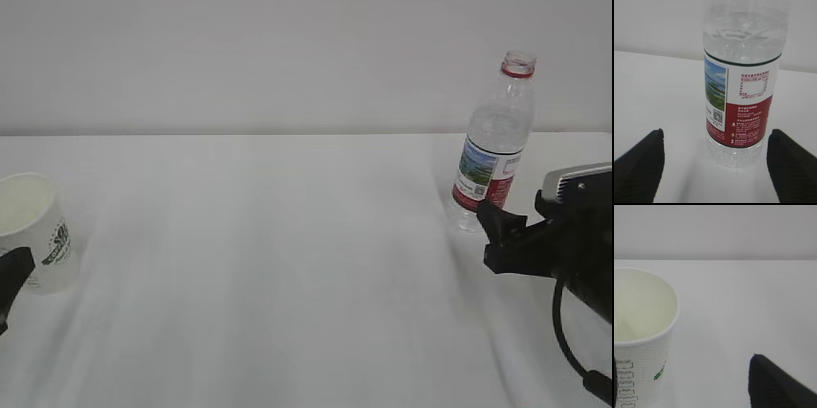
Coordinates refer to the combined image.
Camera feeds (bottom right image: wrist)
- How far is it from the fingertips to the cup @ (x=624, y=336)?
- 0.151 metres
